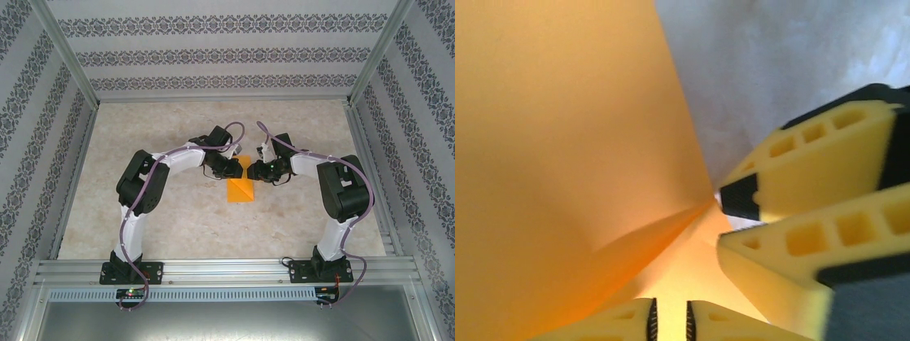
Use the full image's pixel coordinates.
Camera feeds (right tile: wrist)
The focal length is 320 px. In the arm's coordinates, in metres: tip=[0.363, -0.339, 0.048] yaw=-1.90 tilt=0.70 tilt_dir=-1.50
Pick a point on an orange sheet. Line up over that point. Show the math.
Orange sheet: at (537, 163)
Where the gripper would land: (621, 277)
Error right in the image ~ -0.027 m
Error up in the image ~ 0.044 m
Image right, in the arm's axes = (cos(yaw), sin(yaw)) = (cos(-1.90), sin(-1.90)) = (-0.323, -0.946)
Image up, in the arm's axes = (-sin(yaw), cos(yaw)) = (0.946, -0.323)
Move = error right * image right + error up * image up = -0.027 * (-0.323, -0.946) + 0.044 * (0.946, -0.323) = (0.050, 0.011) m
Target = tip + move = (0.363, -0.339) + (0.050, 0.011) = (0.413, -0.328) m
Length of the move = sqrt(0.050**2 + 0.011**2) = 0.051 m
Lined up before moving (within 0.02 m)? 0.051 >= 0.02, so no
